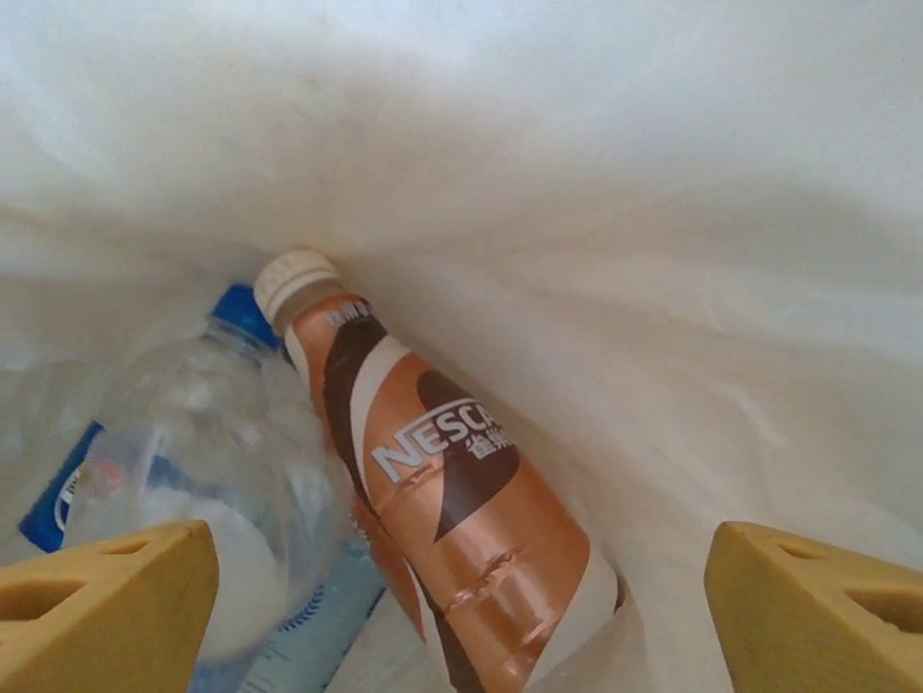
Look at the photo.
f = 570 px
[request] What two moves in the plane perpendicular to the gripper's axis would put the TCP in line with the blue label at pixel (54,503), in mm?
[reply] left by 135 millimeters / down by 58 millimeters
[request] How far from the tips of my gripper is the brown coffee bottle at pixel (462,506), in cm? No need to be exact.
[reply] approximately 5 centimeters
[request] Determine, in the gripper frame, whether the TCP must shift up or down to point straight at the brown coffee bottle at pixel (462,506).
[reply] down
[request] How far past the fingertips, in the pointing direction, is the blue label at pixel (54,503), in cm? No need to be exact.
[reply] approximately 7 centimeters
